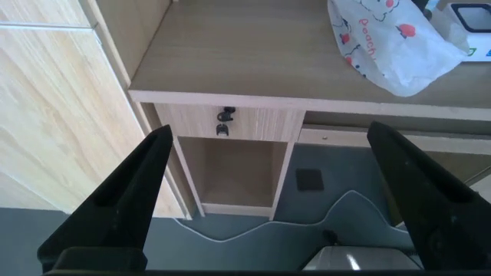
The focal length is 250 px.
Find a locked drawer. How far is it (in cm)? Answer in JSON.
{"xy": [255, 123], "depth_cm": 52.7}
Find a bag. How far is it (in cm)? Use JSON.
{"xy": [393, 46], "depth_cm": 42.1}
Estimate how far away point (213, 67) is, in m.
0.493
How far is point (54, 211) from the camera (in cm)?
106.7
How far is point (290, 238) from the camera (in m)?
1.004
